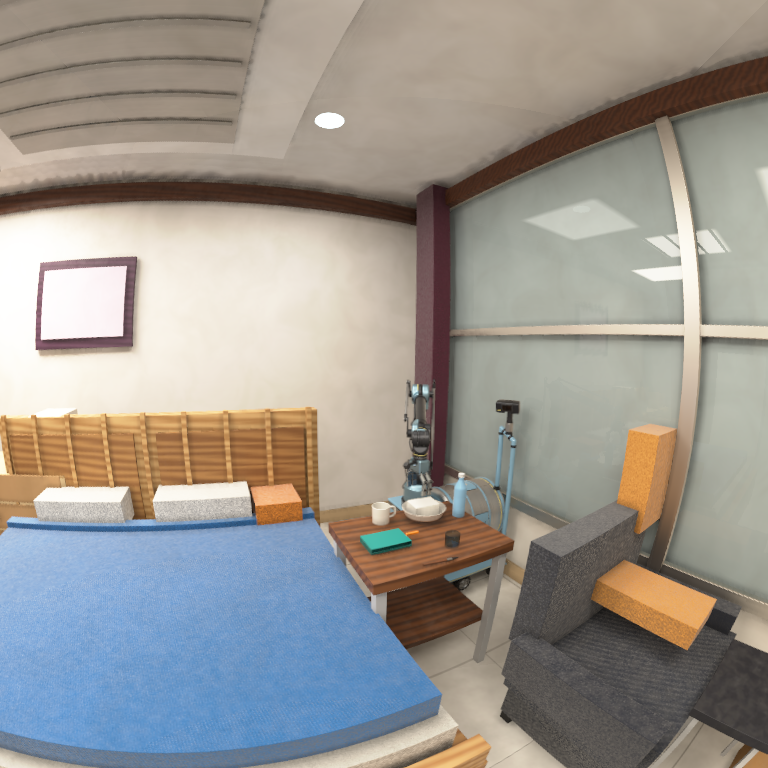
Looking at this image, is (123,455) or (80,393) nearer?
(123,455)

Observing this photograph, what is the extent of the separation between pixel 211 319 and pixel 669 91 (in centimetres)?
328.8

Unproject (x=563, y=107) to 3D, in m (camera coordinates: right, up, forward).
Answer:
(1.004, 1.546, 1.460)

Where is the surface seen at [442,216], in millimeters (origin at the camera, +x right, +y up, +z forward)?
(472, 1352, 2718)

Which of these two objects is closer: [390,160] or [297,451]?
[297,451]

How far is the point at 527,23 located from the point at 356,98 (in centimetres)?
102.0

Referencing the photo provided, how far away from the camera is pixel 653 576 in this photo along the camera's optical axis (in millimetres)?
1047

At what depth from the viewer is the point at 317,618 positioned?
1.117 metres

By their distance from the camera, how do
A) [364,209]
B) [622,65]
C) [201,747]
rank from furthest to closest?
[364,209], [622,65], [201,747]

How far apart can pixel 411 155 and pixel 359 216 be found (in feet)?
2.924

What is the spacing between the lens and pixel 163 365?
2.479m

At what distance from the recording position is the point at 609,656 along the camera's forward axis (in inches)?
36.12

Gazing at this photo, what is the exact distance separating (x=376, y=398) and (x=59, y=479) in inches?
102.30

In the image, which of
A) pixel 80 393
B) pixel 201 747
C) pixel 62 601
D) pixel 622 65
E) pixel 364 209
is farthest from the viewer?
pixel 364 209

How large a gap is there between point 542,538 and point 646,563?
2.845ft

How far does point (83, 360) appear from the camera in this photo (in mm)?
2175

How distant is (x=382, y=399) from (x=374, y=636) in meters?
2.383

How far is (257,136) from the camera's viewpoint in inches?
69.71

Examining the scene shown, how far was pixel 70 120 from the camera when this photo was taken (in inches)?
42.41

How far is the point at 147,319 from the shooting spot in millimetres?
2387

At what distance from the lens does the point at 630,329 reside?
1.475 metres

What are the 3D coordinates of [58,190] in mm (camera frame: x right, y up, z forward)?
(-2613, 1553, 1805)

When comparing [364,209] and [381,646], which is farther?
[364,209]
